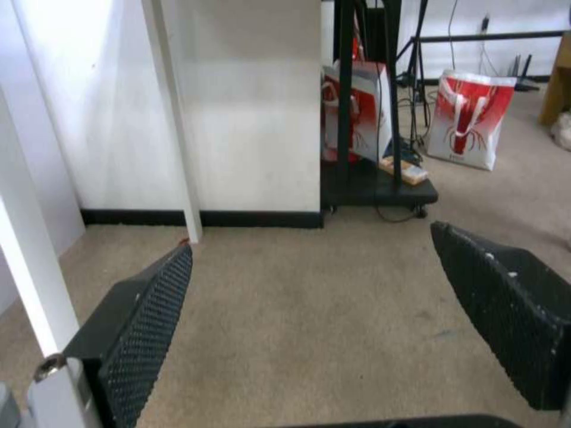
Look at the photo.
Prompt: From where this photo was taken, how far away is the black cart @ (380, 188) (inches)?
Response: 43.1

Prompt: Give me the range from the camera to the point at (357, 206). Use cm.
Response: 114.9

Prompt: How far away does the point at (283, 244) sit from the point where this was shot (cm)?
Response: 98.2

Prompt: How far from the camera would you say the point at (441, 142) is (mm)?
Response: 1456

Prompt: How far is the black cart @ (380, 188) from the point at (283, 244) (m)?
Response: 0.412

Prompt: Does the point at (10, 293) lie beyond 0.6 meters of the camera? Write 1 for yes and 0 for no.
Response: 1

